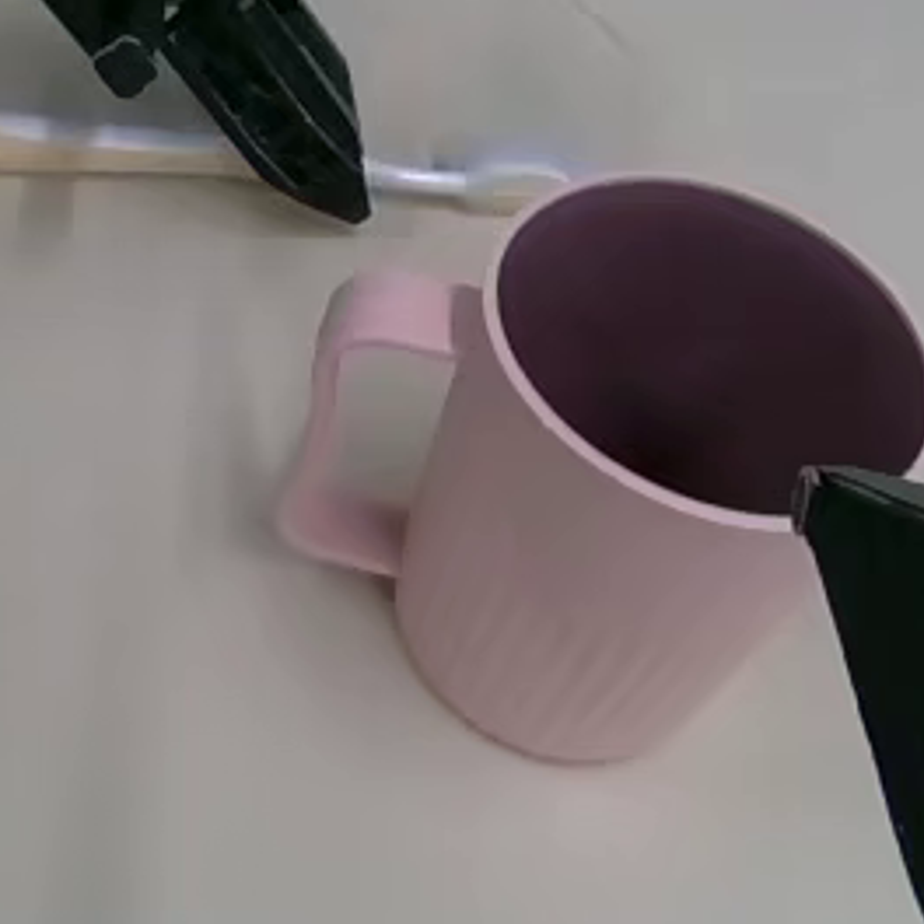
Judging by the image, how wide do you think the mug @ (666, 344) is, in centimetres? 7.7 cm
